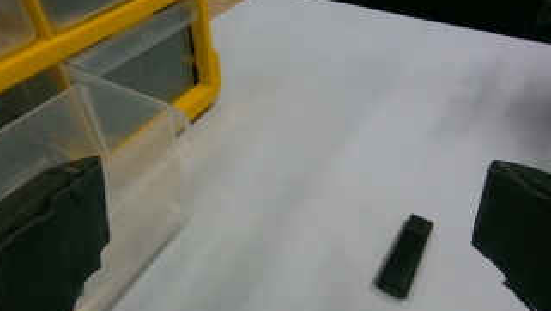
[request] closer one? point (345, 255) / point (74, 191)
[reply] point (74, 191)
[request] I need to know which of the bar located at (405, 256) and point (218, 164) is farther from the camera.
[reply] point (218, 164)
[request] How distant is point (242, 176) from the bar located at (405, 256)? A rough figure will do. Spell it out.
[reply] thirteen centimetres
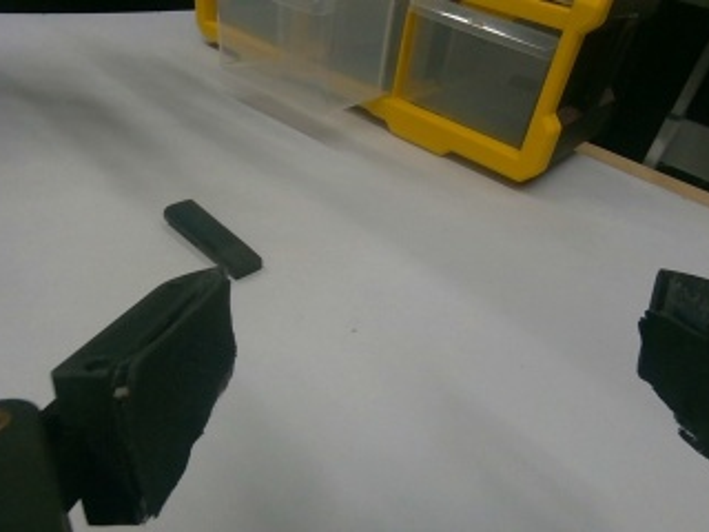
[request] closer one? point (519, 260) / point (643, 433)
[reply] point (643, 433)
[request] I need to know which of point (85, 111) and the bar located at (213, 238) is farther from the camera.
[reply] point (85, 111)
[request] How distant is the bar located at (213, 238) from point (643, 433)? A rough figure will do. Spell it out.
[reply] twenty-one centimetres
